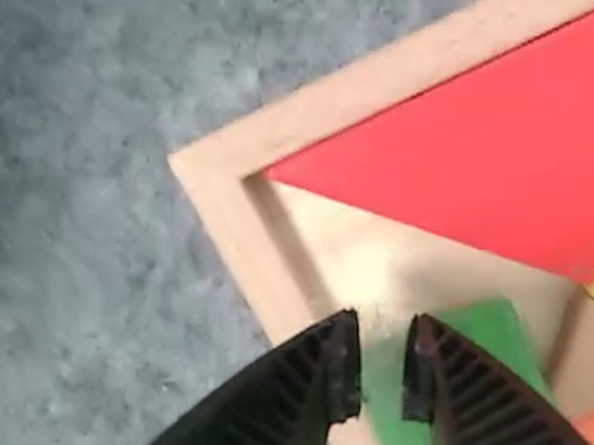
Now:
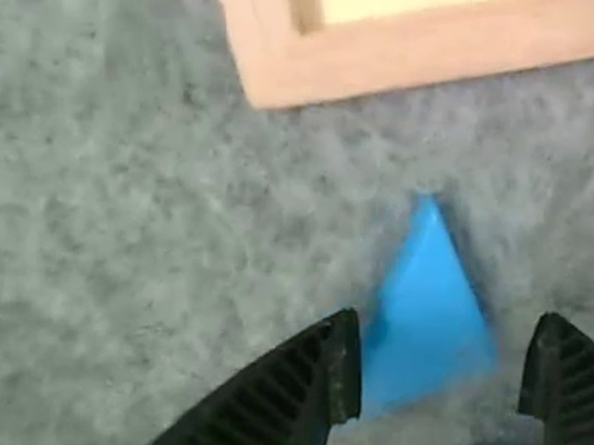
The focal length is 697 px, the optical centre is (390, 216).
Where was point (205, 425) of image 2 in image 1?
on the gripper
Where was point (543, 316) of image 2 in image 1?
on the gripper
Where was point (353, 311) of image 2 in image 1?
on the gripper
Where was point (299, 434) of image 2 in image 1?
on the gripper
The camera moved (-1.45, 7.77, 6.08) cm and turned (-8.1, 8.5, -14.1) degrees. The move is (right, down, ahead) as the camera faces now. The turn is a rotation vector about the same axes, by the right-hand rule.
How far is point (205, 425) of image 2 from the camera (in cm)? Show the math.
In image 1: it moves with the camera, so can't triangulate
Estimated depth ≈ 9.5 cm
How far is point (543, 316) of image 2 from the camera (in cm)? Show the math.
In image 1: it moves with the camera, so can't triangulate
Estimated depth ≈ 12.7 cm
